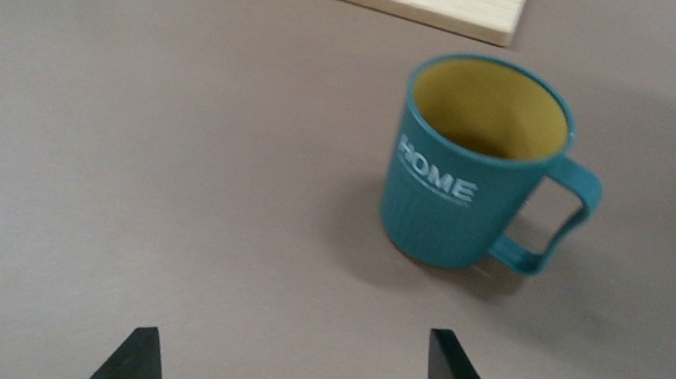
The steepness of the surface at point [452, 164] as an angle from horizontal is 89 degrees.
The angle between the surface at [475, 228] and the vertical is 2 degrees.
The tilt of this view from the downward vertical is 40 degrees.
